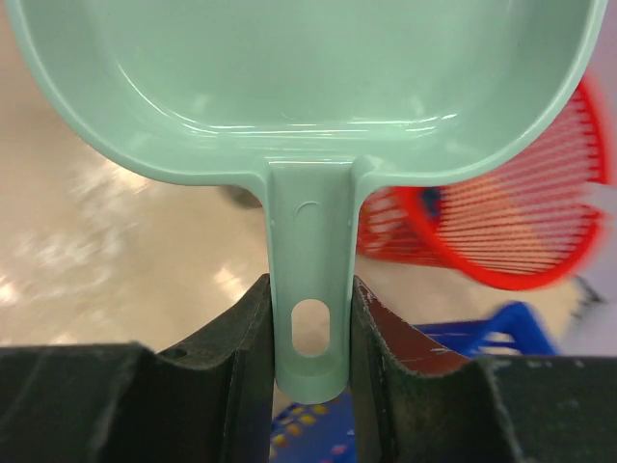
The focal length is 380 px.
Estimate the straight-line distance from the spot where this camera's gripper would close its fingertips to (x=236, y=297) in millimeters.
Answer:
304

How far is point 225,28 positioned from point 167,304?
0.354 metres

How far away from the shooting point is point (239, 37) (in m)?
0.112

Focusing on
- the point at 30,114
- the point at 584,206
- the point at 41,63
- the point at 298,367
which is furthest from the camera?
the point at 30,114

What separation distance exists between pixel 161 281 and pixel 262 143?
336mm

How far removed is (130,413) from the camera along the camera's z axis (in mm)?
34

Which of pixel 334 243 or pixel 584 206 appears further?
pixel 584 206

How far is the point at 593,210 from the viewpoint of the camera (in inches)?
13.54

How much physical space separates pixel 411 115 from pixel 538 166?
13.95 inches

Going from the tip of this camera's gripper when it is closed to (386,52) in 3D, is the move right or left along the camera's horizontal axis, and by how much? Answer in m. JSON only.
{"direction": "right", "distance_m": 0.023}

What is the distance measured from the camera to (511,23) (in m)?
0.109

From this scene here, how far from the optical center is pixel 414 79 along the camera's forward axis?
118mm

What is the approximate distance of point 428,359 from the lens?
7.1cm

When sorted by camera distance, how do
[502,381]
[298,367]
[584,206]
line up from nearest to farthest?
[502,381], [298,367], [584,206]

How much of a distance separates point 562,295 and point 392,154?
2.143ft

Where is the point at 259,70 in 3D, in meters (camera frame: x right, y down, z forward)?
(-0.017, -0.051, 0.116)

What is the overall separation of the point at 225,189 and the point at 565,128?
370 mm

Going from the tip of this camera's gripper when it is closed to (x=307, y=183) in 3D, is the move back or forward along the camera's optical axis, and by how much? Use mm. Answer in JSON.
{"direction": "back", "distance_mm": 40}

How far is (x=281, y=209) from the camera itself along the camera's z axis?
0.111 m

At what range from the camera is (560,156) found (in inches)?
15.19

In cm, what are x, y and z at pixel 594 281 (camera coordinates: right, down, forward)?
(46.8, 7.4, 63.1)

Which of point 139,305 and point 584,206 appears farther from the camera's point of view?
point 139,305

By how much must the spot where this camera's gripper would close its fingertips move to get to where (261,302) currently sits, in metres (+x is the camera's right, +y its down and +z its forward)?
(-0.014, 0.001, -0.039)

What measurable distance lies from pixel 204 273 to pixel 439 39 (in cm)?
36.8

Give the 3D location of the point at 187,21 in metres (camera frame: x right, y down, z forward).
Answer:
(-0.037, -0.062, 0.109)

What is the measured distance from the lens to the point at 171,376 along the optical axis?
1.63 inches

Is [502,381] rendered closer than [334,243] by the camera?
Yes
